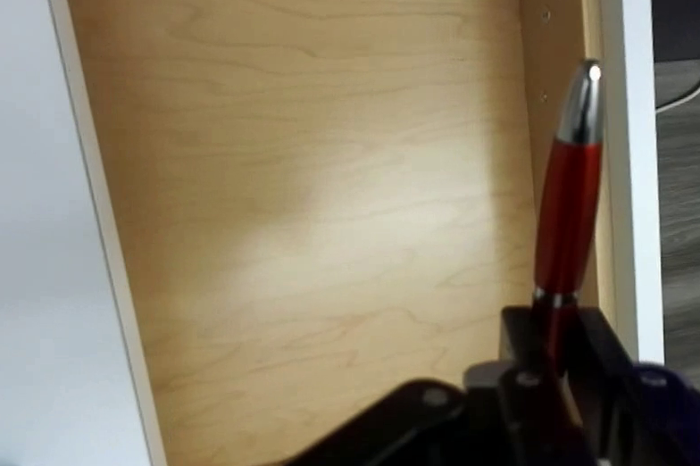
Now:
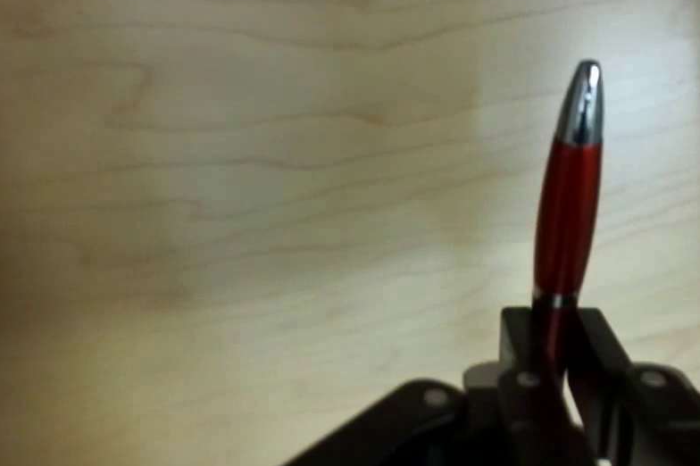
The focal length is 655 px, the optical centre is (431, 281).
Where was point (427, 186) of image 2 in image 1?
[336, 93]
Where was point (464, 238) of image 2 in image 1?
[354, 126]
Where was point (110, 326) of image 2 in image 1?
[150, 149]
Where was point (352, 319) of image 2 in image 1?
[289, 165]
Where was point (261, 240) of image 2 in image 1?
[244, 110]
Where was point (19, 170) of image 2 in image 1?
[117, 50]
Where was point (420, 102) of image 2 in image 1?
[335, 48]
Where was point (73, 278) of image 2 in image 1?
[134, 117]
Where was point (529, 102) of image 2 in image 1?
[390, 57]
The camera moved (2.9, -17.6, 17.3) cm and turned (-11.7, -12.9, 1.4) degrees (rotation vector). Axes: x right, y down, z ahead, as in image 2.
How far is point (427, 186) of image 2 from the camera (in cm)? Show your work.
In image 1: (336, 93)
Lens distortion: small
With the camera's turn undone = (336, 93) rotated by (11.7, 12.9, -1.4) degrees = (476, -60)
Parallax in y = -60 − 186 = -246 px
Pixels from centre = -60 − 281 = -341 px
Depth = (focal length × move down − pixels from centre × move ahead) / parallax = (655 × (-17.6) − (-341) × 17.3) / (-246) = (-11528 − (-5899.3)) / (-246) = -5628.7 / (-246) = 22.9 cm
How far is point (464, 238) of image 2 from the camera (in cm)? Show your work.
In image 1: (354, 126)
Lens distortion: small
With the camera's turn undone = (354, 126) rotated by (11.7, 12.9, -1.4) degrees = (497, -24)
Parallax in y = -24 − 238 = -262 px
Pixels from centre = -24 − 281 = -305 px
Depth = (focal length × move down − pixels from centre × move ahead) / parallax = (655 × (-17.6) − (-305) × 17.3) / (-262) = (-11528 − (-5276.5)) / (-262) = -6251.5 / (-262) = 23.9 cm
